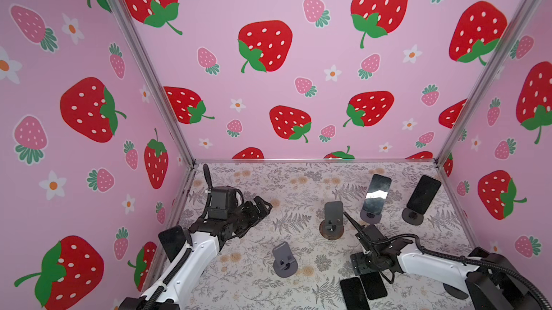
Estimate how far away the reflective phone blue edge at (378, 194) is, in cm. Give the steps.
True size ≈ 14.4 cm
Opposite edges: (372, 212), (383, 175)
Size in pixels = √((383 - 372)² + (212 - 175)²) = 39 px
Focal length ≈ 260 px
Depth = focal length · true size / size in pixels = 260 · 14.4 / 39 = 96.0 cm
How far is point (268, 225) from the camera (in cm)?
101.8
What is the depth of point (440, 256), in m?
0.55
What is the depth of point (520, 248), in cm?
81.2
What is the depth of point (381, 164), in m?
1.23
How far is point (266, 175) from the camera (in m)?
1.18
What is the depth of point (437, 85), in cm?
98.7
